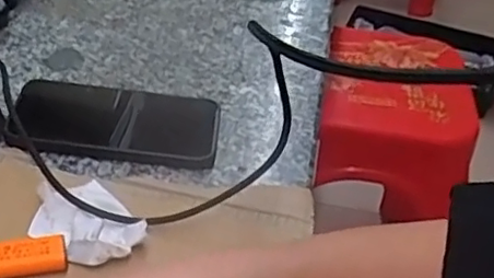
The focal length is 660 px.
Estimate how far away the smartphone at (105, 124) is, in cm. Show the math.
Edge pixels: (16, 111), (218, 135)
Physical size parallel to the image plane ≈ 16.4 cm
Size in pixels = √((218 - 16)² + (135 - 111)²) = 203 px
Depth = focal length · physical size / size in pixels = 660 · 16.4 / 203 = 53.3 cm
